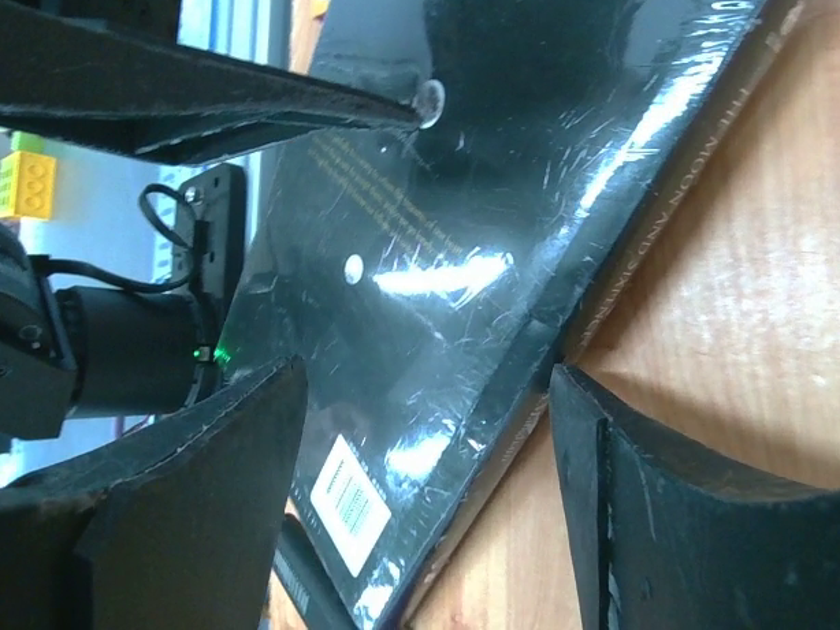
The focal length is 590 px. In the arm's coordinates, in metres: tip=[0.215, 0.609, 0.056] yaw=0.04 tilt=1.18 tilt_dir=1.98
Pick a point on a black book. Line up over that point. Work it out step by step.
Black book: at (456, 237)
Spot straight below the gripper: (460, 371)
Gap right in the picture ≈ 0.001 m
Gap up in the picture ≈ 0.036 m
Picture right, in the arm's axes = (cos(yaw), sin(yaw)) = (cos(0.04), sin(0.04)) = (0.999, 0.040)
Picture up, in the arm's axes = (-sin(yaw), cos(yaw)) = (-0.040, 0.999)
Move = gap right × picture right + gap up × picture up = 0.001 × (0.999, 0.040) + 0.036 × (-0.040, 0.999) = (0.000, 0.036) m
New position = tip + move = (0.215, 0.609) + (0.000, 0.036) = (0.215, 0.645) m
Distance to move = √(0.000² + 0.036²) = 0.036 m
Already lined up (within 0.02 m)? 0.036 ≥ 0.02, so no
